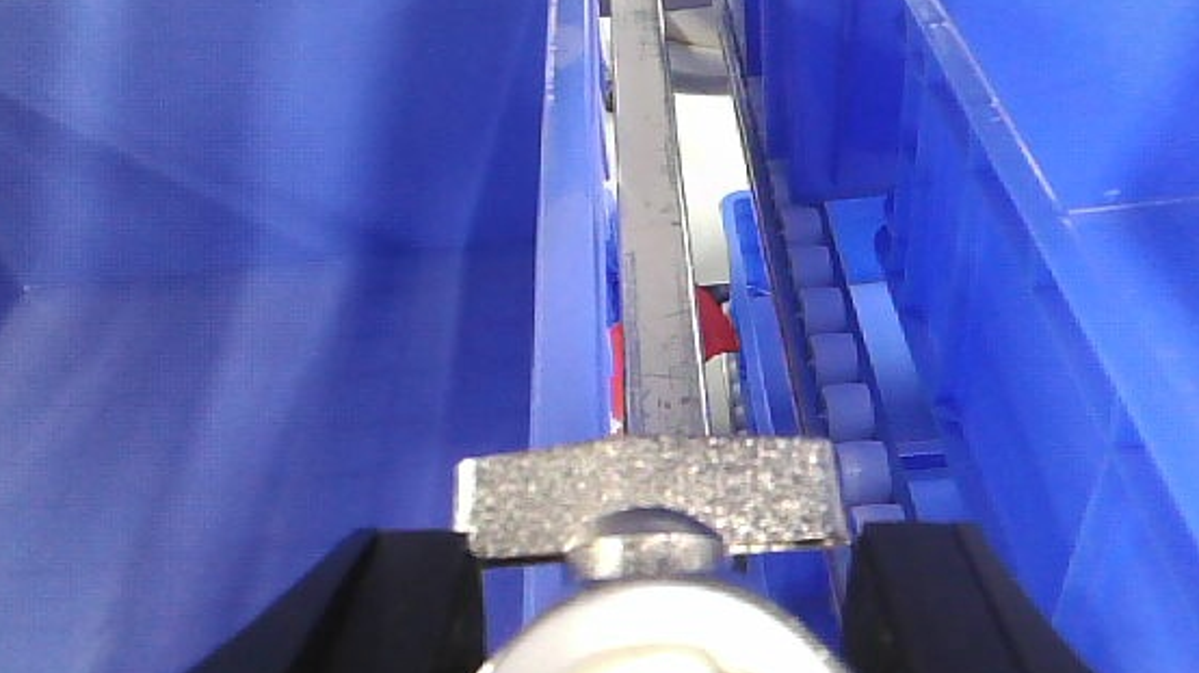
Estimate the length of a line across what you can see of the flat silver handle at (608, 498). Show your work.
Physical size: about 4.1 cm
Edge pixels: (454, 503), (839, 491)
Size in the image = sqrt((839 - 454)^2 + (503 - 491)^2) = 385 px
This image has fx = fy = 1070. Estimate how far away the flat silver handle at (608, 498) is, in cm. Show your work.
Depth = focal length * physical size / size in the image = 1070 * 4.1 / 385 = 11.4 cm
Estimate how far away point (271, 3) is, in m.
0.482
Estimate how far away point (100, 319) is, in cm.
56.3
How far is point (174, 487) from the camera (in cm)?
47.3
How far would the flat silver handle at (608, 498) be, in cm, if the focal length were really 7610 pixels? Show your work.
Depth = focal length * physical size / size in the image = 7610 * 4.1 / 385 = 81.0 cm
